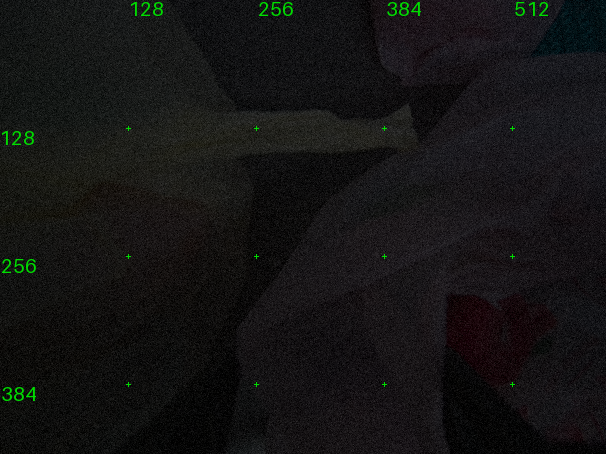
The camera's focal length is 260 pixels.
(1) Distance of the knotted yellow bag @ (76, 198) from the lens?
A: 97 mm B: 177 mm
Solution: A
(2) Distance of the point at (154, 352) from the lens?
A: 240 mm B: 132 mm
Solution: B
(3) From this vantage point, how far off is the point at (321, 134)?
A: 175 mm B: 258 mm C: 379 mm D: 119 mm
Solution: D
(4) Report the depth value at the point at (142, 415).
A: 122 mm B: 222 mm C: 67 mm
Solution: A
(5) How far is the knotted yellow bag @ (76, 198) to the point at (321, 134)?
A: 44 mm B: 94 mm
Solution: B
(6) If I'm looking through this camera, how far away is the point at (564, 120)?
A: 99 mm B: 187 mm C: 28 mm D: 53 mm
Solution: A
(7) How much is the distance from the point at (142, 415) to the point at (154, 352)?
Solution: 24 mm
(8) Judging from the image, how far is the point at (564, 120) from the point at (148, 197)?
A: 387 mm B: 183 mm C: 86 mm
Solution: B
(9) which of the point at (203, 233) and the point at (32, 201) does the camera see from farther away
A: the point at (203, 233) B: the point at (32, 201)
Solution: A
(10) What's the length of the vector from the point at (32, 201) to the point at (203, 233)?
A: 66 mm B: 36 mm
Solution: A
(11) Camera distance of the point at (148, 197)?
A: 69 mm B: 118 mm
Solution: B
